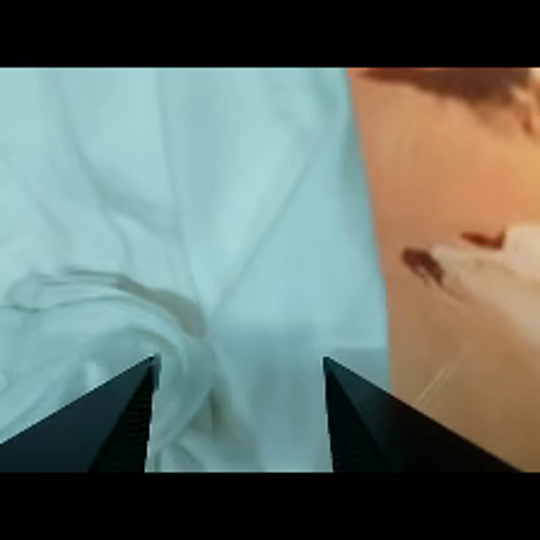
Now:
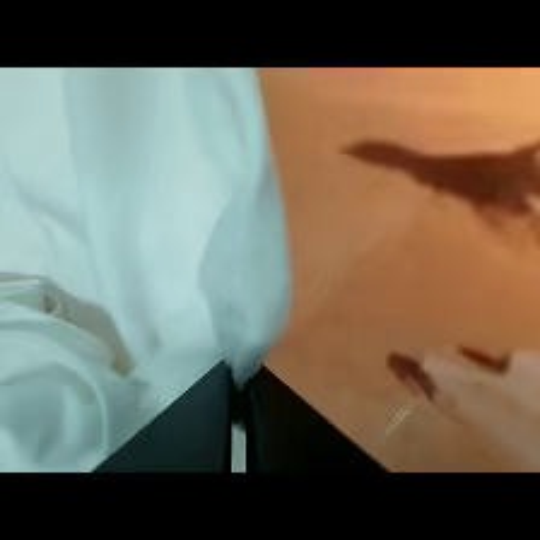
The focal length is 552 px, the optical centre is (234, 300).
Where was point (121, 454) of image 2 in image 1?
on the gripper
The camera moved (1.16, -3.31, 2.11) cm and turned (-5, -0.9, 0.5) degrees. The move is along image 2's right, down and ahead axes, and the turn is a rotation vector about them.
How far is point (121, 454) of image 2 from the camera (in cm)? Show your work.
Match in image 1: it moves with the camera, so can't triangulate
Depth by eye ~ 12.8 cm
